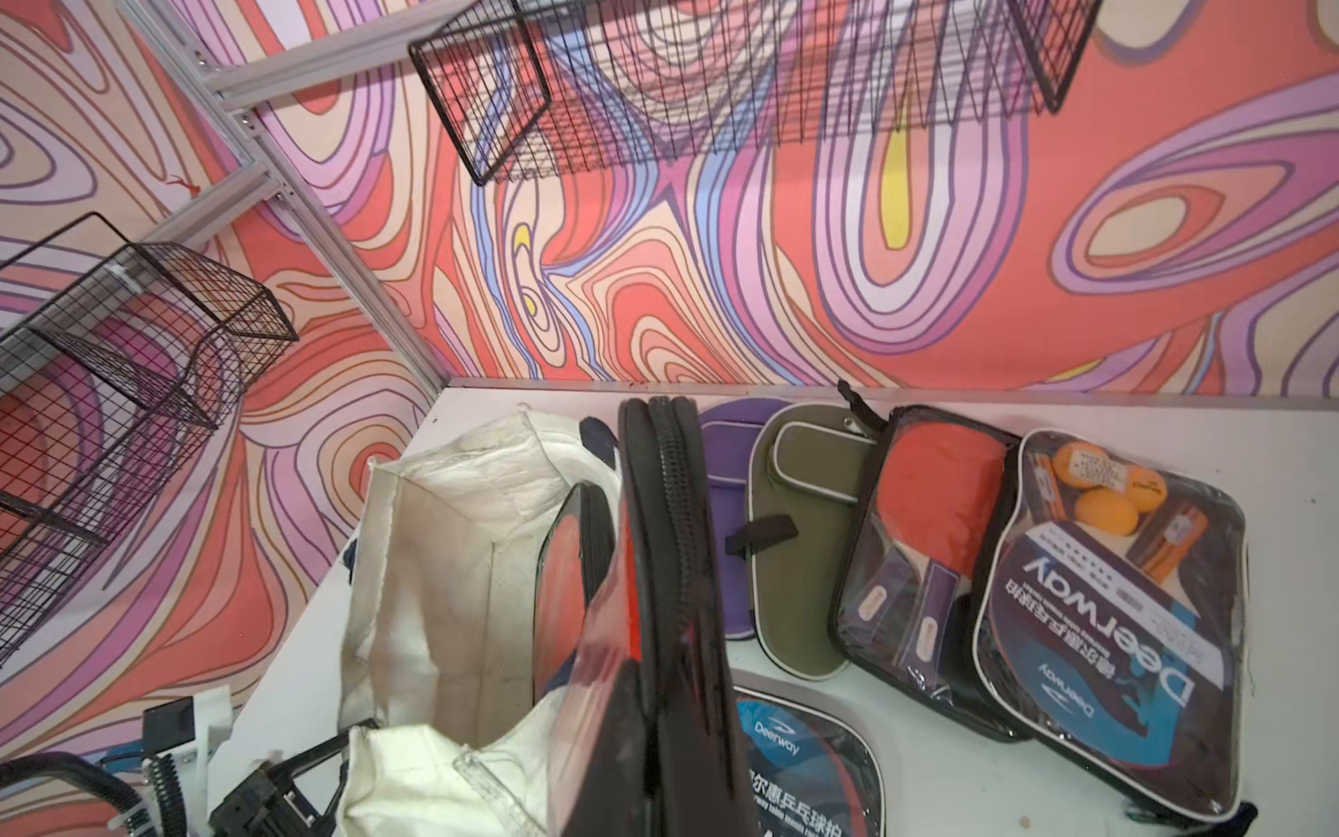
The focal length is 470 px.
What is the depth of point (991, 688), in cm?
34.9
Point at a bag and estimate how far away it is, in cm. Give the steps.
Pixel: (1109, 646)
Opposite edges: (1096, 773), (1144, 467)
Span in pixels = √((1144 - 1096)² + (773 - 467)²) = 310 px
True span ≈ 24.8 cm
Depth = focal length · true span / span in pixels = 470 · 24.8 / 310 = 37.6 cm
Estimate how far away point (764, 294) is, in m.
0.581
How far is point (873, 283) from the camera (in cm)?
53.1
